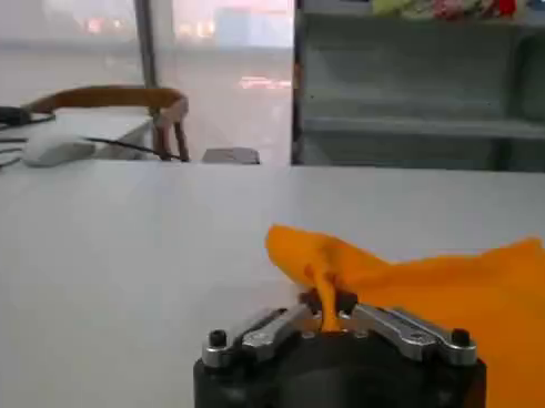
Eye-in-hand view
The vector from point (86, 43) to the T-shirt at (471, 301) has a length of 200.9 cm.
The segment joining point (364, 264) and point (138, 228) has a length of 24.3 cm.
The T-shirt at (471, 301) appears at a camera distance of 27.9 cm.
